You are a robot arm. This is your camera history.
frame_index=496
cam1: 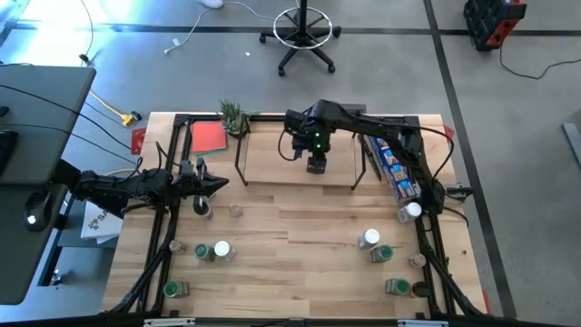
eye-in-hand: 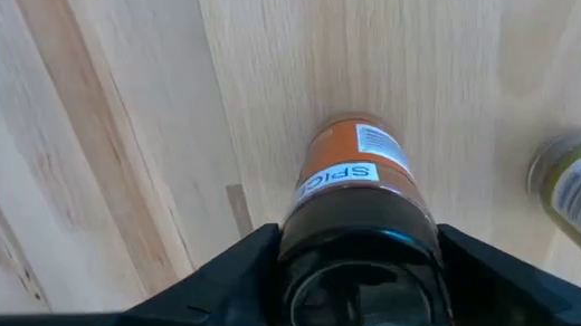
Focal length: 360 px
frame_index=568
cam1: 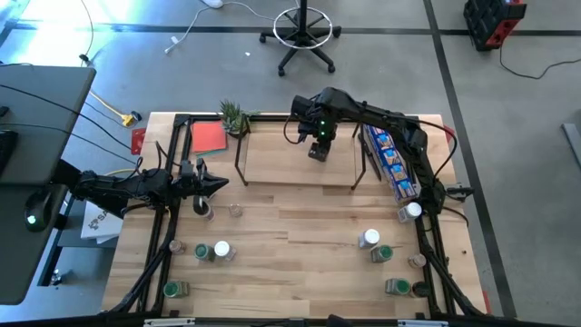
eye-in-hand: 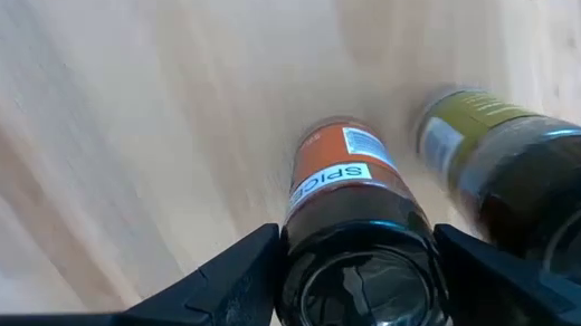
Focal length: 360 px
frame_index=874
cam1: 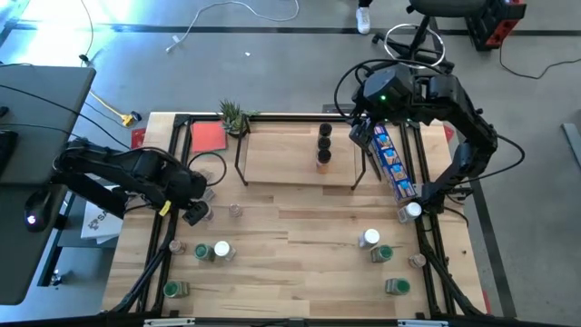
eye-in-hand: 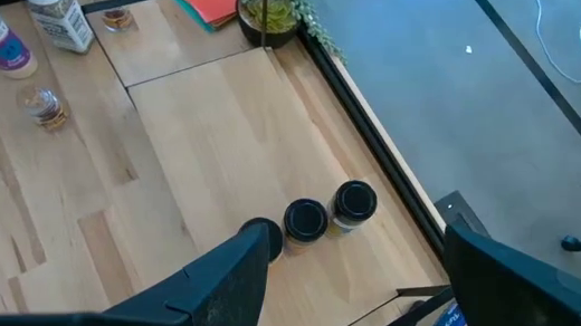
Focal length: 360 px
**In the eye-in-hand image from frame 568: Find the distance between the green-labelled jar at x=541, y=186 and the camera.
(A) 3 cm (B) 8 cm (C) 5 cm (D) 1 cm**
(B) 8 cm

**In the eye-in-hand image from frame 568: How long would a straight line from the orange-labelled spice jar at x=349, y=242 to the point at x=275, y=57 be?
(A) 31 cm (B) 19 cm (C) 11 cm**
(C) 11 cm

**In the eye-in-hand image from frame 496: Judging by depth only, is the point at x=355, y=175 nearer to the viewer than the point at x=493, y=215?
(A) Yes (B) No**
(A) Yes

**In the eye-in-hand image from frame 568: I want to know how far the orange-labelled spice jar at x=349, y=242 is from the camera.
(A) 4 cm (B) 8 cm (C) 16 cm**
(B) 8 cm

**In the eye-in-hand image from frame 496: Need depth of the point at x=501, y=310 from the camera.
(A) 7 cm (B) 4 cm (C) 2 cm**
(A) 7 cm

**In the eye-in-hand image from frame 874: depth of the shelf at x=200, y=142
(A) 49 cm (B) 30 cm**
(A) 49 cm

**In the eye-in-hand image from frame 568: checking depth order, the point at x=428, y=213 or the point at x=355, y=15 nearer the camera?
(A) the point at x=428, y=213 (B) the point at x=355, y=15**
(B) the point at x=355, y=15

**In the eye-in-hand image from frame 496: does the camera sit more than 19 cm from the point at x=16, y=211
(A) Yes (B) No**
(A) Yes

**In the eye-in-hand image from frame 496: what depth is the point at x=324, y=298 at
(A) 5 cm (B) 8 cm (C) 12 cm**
(B) 8 cm

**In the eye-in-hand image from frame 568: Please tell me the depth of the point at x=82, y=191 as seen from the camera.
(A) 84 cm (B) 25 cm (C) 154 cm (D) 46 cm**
(B) 25 cm

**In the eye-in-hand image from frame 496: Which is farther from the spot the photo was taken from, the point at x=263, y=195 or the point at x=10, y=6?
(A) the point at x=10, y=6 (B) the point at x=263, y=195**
(A) the point at x=10, y=6

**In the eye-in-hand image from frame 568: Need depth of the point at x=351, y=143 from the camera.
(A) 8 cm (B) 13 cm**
(B) 13 cm

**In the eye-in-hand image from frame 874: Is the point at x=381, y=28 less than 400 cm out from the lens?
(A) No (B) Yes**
(B) Yes

